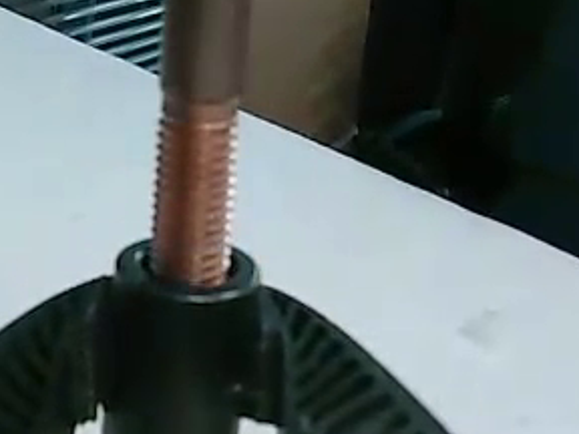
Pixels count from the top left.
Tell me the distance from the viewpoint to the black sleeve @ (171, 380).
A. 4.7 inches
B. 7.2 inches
A
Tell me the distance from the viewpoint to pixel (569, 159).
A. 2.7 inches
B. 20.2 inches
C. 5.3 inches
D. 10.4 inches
B
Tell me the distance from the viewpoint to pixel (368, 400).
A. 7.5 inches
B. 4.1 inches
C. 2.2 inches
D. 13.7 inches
B
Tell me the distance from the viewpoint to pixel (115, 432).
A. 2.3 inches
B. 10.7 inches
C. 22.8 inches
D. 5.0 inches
D
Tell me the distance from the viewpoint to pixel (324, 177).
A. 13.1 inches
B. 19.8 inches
B
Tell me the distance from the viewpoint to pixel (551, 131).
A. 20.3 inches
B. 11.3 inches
A
